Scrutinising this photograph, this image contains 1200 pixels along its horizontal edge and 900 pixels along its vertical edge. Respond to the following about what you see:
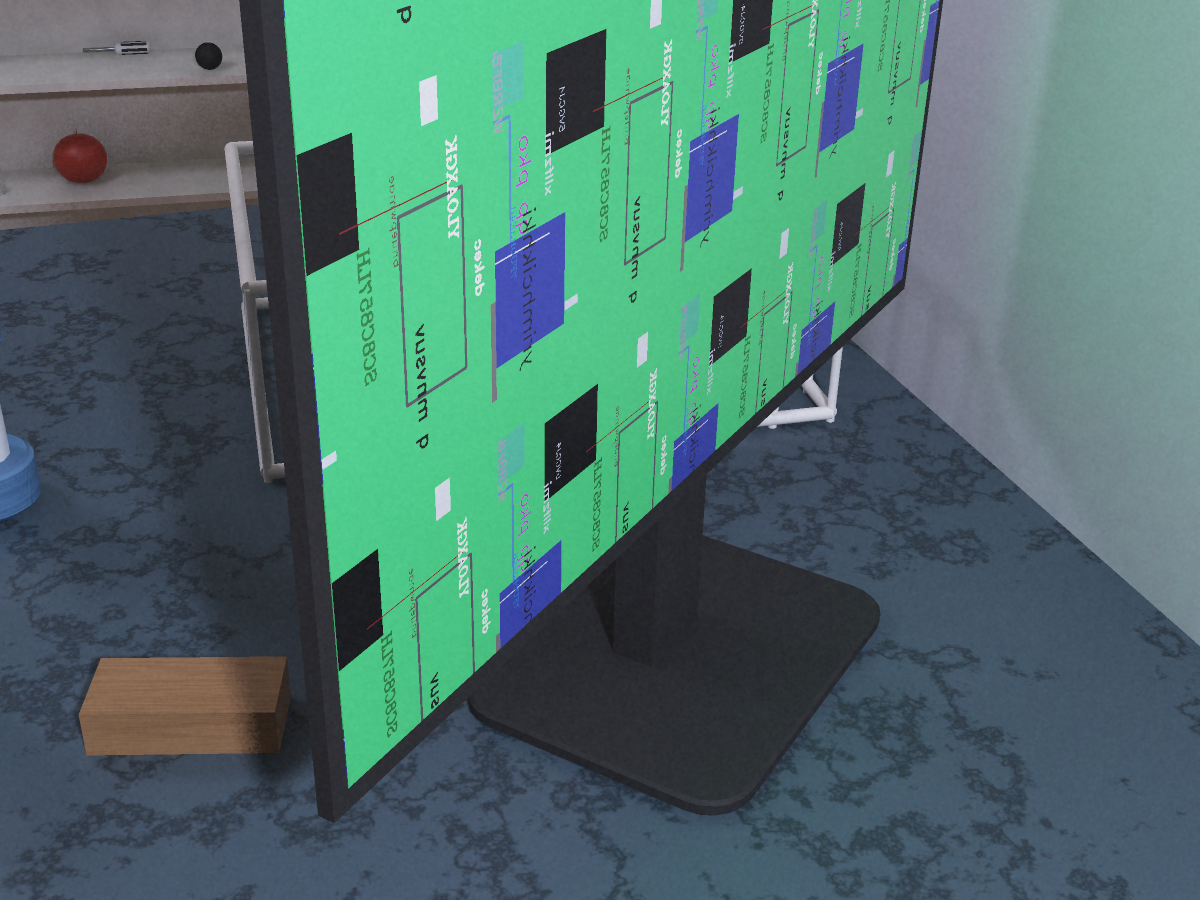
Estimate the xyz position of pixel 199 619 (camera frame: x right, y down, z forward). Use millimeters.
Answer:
(-236, 100, 883)

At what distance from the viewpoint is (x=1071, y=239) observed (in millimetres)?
939

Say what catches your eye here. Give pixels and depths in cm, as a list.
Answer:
- monitor (568, 358): 63.1 cm

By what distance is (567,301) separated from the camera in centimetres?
61.7

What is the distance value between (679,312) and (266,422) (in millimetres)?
386

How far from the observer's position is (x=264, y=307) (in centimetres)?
125.0

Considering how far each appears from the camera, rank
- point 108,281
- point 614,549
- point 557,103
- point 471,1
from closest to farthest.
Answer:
point 471,1 < point 557,103 < point 614,549 < point 108,281

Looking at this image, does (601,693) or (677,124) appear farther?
(601,693)

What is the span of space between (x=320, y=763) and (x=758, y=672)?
1.105 feet

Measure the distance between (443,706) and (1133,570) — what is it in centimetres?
50.4

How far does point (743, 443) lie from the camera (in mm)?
1080

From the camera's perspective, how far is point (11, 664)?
84.3 centimetres

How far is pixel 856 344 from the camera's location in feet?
4.02

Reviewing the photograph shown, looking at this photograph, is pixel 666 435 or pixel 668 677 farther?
pixel 668 677

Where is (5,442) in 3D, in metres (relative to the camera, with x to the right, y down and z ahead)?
(-0.385, -0.005, 0.969)

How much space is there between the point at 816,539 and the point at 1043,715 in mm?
201

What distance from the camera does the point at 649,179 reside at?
25.60 inches

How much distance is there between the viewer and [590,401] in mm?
660
